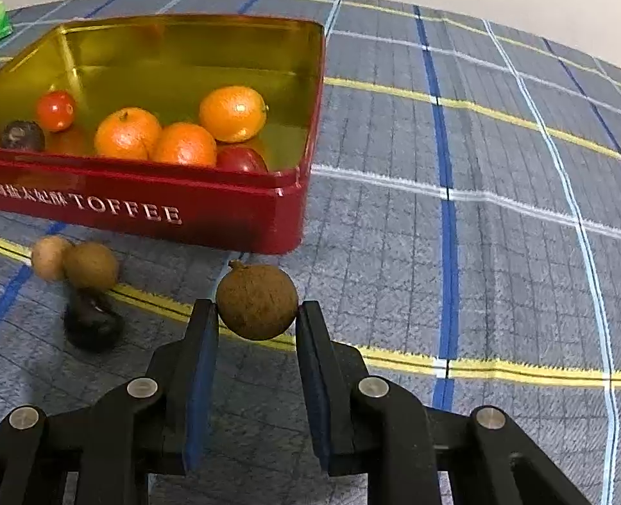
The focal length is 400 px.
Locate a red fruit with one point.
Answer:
[240, 160]

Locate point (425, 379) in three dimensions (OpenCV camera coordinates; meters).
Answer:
(0.050, 0.054, 0.158)

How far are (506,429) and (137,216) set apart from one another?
6.70 inches

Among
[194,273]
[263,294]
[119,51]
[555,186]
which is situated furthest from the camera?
[119,51]

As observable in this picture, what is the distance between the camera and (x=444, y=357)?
164mm

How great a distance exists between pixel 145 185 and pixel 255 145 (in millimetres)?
95

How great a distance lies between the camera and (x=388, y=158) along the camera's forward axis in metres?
0.240

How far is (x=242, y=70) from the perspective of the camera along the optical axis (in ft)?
0.945

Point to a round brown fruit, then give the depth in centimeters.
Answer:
[256, 301], 11.2 centimeters

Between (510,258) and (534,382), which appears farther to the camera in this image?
(510,258)

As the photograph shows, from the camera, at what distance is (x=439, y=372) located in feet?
0.525

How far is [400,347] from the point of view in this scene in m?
0.166

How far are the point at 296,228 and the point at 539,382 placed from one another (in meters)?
0.140

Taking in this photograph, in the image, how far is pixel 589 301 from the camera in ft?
0.612

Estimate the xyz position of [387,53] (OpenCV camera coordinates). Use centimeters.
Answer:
(7.9, -18.5, 33.7)

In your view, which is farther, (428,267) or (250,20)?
(250,20)

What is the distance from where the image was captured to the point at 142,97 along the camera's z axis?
10.25 inches

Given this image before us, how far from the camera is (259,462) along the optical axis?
0.132 m
